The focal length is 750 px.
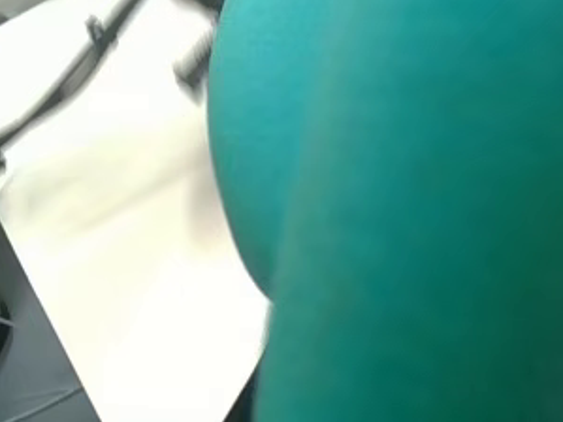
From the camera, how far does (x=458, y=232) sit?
57 millimetres

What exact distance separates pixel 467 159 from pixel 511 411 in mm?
20

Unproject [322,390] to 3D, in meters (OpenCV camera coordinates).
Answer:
(0.003, 0.015, 0.061)

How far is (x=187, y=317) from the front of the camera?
1.050ft

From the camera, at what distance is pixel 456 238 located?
0.057 metres

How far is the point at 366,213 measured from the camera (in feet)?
0.201

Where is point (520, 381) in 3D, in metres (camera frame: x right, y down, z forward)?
(0.018, 0.013, 0.055)

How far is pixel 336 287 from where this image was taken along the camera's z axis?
6.2cm

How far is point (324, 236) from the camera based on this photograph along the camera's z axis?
0.209ft

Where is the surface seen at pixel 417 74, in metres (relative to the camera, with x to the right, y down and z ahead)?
(0.011, -0.011, 0.061)

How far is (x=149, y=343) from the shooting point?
316 millimetres

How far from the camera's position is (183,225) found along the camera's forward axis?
0.369m

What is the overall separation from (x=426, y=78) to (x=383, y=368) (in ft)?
0.077

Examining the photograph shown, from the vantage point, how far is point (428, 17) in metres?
0.061
